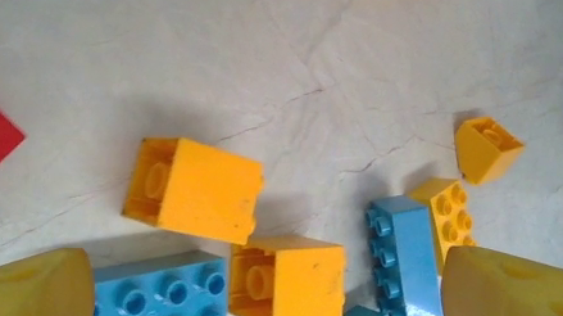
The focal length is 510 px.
Looking at the image, are the gripper's fingertips to the left or to the right of the yellow cube at column 196, row 189?
right

Relative to the photo, should the small blue brick at column 159, row 307 be pushed down or up so it arrives at the yellow cube at column 196, row 189?
up

If the gripper moves 5.1 centimetres straight forward, do its fingertips overshoot the position level with the yellow cube at column 196, row 189? Yes or no?
no

Without touching the camera, which way should the small blue brick at column 159, row 307 be moved sideways so that it's centred horizontally in the frame?
right

